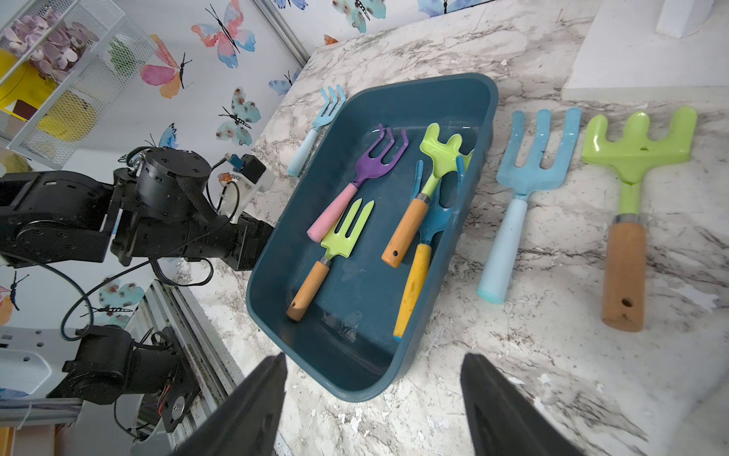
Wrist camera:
Question: Report fingertip-to-green fork at pixel (338, 244) range.
Answer: about 27.5 centimeters

